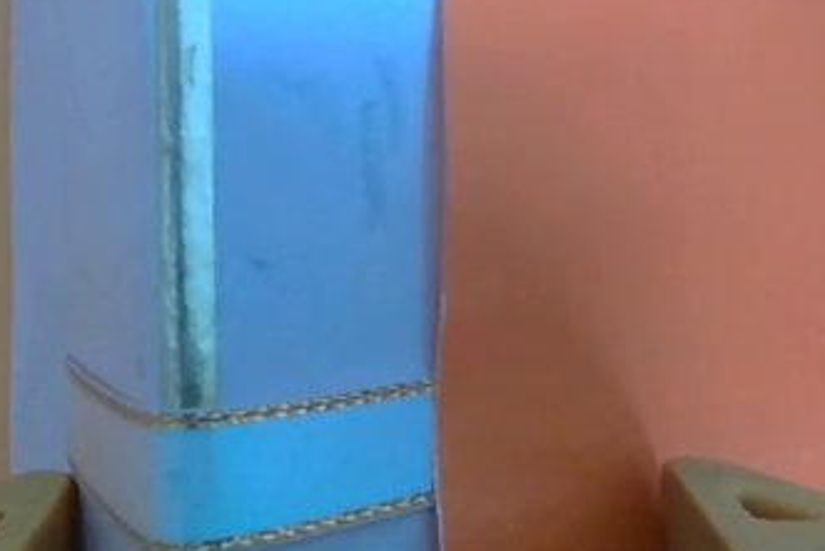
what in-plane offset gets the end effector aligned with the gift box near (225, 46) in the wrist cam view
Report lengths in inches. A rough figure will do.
0 inches to the left and 2 inches up
